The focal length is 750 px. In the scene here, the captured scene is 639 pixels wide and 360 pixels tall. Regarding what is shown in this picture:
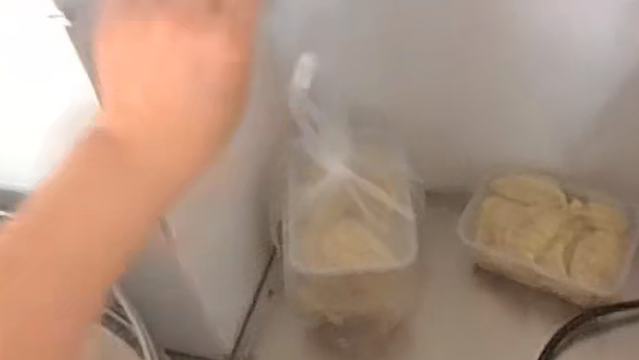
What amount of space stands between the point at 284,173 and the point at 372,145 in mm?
89

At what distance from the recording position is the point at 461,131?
2.405 feet

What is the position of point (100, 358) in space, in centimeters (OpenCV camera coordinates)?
(-16.6, 13.5, 60.2)

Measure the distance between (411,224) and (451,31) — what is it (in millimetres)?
185

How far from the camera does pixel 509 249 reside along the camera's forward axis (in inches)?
28.85

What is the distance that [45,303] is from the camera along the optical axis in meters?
0.341

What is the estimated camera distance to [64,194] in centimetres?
35.3

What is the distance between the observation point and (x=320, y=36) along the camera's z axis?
0.684 meters

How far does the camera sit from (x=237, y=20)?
384mm

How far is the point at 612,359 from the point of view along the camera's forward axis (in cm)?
76.5

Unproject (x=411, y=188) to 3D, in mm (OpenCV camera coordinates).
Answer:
(90, 9, 733)

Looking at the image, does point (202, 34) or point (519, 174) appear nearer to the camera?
point (202, 34)

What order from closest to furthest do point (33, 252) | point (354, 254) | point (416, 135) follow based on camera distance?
point (33, 252)
point (354, 254)
point (416, 135)

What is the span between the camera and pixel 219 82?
38.6 cm

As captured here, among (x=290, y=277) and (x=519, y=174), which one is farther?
(x=519, y=174)

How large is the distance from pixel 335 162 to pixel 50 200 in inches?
14.66

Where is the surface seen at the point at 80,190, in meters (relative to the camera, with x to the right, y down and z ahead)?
(-0.108, 0.005, 0.357)

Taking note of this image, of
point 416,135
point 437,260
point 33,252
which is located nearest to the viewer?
point 33,252

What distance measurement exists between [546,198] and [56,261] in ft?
1.763

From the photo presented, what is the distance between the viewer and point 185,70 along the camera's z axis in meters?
0.373

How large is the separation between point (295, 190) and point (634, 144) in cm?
36.7

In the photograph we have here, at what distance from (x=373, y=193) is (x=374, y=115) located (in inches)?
3.17

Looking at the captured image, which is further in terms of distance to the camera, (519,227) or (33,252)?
(519,227)
